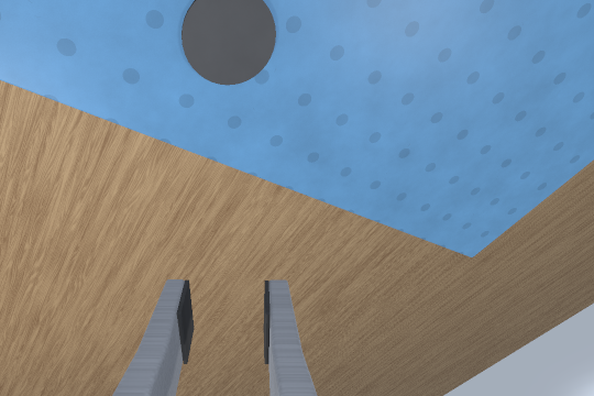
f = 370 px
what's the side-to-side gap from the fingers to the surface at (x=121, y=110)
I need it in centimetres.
12.7 cm left.
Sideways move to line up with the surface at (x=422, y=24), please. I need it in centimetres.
18.4 cm right.
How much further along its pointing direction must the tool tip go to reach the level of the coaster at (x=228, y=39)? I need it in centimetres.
28.0 cm.
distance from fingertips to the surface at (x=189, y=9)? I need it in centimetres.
28.6 cm.
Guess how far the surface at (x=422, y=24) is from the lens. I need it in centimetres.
38.8 cm.
